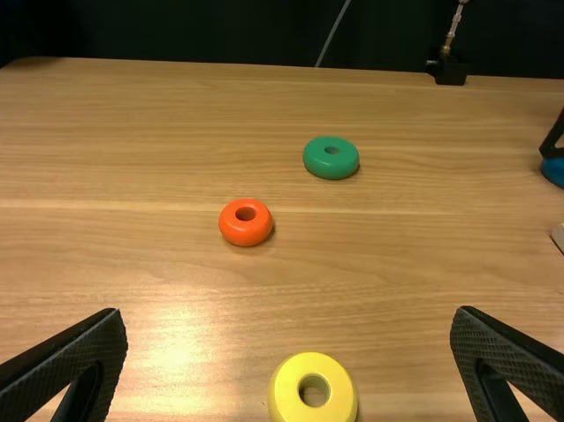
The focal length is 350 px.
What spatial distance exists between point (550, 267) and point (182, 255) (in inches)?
11.59

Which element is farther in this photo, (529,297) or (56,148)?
(56,148)

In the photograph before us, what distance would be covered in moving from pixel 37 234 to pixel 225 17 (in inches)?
17.00

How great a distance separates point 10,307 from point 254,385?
171 millimetres

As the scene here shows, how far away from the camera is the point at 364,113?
45.9 cm

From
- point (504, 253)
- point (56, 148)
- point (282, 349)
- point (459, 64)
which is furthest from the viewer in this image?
point (459, 64)

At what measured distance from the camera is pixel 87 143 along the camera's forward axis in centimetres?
37.8

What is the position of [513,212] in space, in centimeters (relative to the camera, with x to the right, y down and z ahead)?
(22.0, 0.1, 32.5)

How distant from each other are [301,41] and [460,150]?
1.047 feet

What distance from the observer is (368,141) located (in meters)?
0.406

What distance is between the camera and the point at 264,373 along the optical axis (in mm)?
205

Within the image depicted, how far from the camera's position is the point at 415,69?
607mm

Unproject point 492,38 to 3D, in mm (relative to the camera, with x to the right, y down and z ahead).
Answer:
(384, -315, 618)

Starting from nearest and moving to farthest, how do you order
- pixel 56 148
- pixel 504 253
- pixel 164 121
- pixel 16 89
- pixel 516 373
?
pixel 516 373, pixel 504 253, pixel 56 148, pixel 164 121, pixel 16 89

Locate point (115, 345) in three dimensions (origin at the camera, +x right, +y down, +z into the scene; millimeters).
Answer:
(-37, 30, 77)

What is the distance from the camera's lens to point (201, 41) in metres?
0.563

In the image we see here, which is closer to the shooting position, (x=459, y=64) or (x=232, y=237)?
(x=232, y=237)

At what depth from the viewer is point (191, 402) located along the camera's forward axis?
0.629ft

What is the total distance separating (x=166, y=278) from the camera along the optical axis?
252mm

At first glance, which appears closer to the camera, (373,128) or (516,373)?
(516,373)

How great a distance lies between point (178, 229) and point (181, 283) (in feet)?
0.185

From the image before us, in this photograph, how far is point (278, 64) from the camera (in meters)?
0.596

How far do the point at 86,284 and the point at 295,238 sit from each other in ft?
0.522
